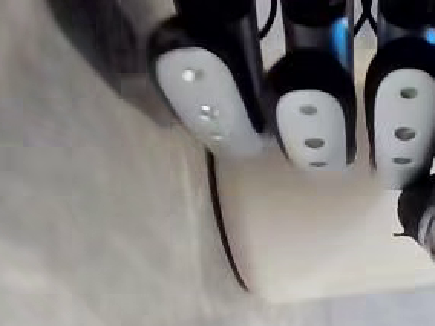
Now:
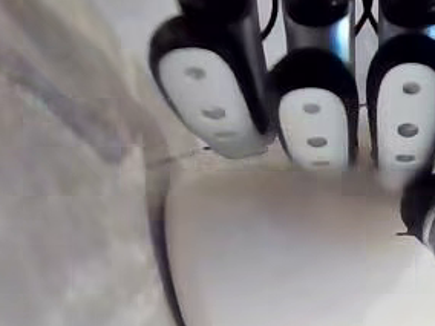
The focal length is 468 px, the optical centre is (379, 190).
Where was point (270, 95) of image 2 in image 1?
on the gripper
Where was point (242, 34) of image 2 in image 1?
on the gripper
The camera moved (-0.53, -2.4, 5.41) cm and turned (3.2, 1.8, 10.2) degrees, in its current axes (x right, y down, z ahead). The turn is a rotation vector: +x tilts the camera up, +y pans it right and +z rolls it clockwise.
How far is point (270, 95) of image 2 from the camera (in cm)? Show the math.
In image 1: it moves with the camera, so can't triangulate
Depth ≈ 10.9 cm
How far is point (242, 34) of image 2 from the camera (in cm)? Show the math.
In image 1: it moves with the camera, so can't triangulate
Depth ≈ 9.5 cm
